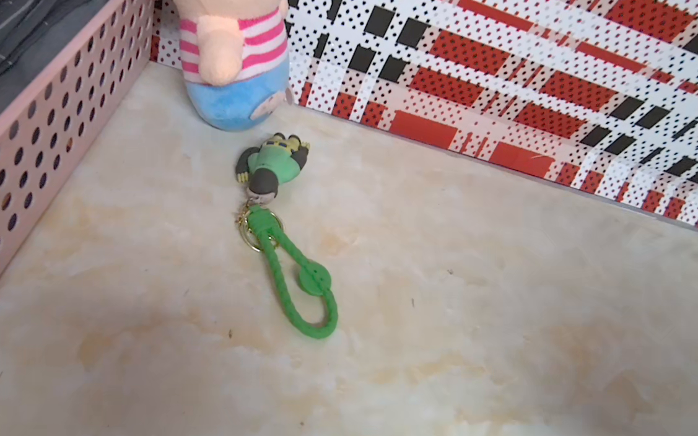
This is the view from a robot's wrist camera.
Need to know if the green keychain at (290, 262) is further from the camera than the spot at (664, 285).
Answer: no
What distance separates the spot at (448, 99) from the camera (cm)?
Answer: ~44.9 centimeters
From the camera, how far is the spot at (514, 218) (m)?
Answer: ~0.407 meters
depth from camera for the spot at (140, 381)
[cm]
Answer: ~19.0 centimeters
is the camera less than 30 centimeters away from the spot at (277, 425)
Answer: yes
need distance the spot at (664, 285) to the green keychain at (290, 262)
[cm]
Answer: ~36.0 centimeters
